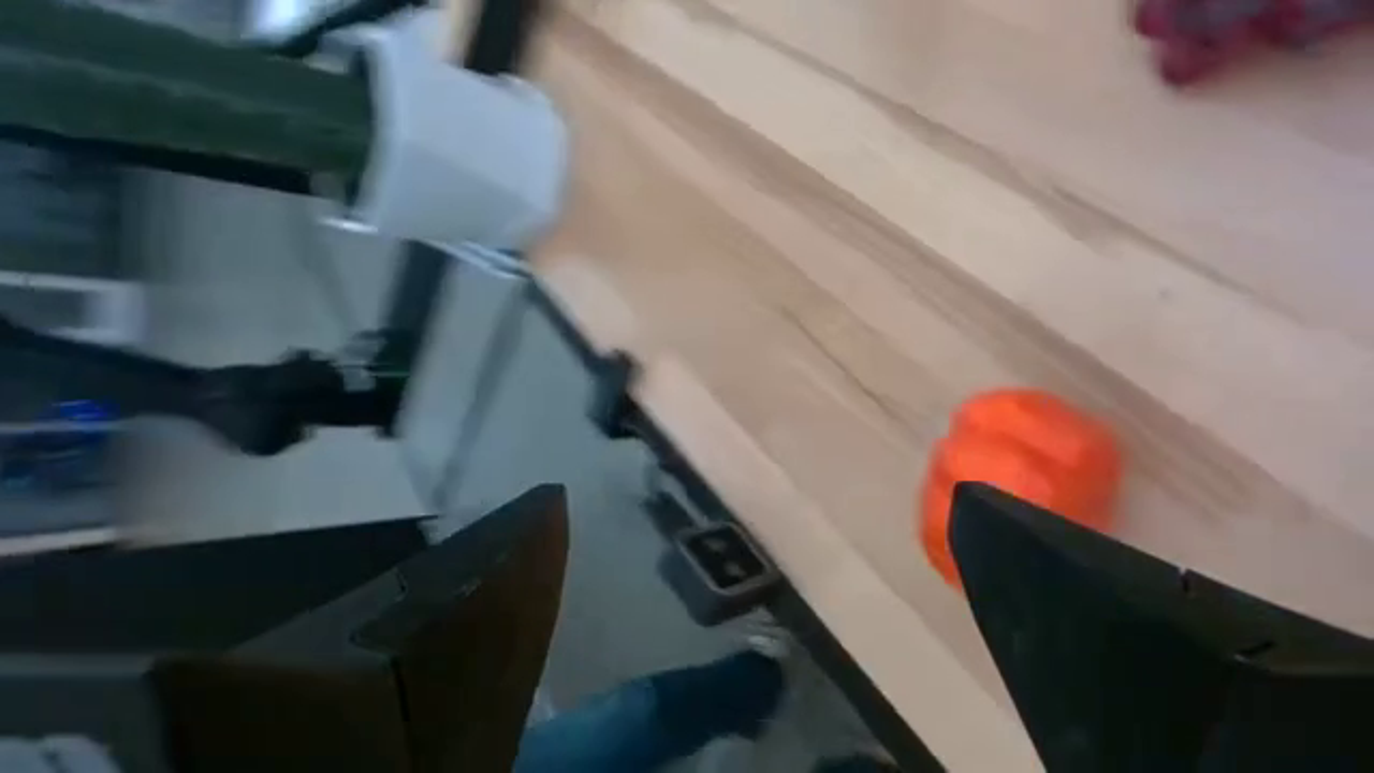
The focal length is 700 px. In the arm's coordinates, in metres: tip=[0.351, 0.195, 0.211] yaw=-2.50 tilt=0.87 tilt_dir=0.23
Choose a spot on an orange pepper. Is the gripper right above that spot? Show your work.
Orange pepper: at (1022, 443)
Where the gripper would land: (1110, 429)
Offset right in the image ≈ -0.019 m
Offset up in the image ≈ -0.004 m
Image right, in the arm's axes = (cos(yaw), sin(yaw)) = (cos(-2.50), sin(-2.50)) = (-0.801, -0.598)
Image up, in the arm's axes = (-sin(yaw), cos(yaw)) = (0.598, -0.801)
Move = offset right × image right + offset up × image up = -0.019 × (-0.801, -0.598) + (-0.004) × (0.598, -0.801) = (0.013, 0.015) m
Goal = tip + move = (0.351, 0.195) + (0.013, 0.015) = (0.364, 0.210) m
Length of the move = √(0.013² + 0.015²) = 0.01985 m
Lined up (within 0.02 m)? 0.01985 < 0.02, so yes
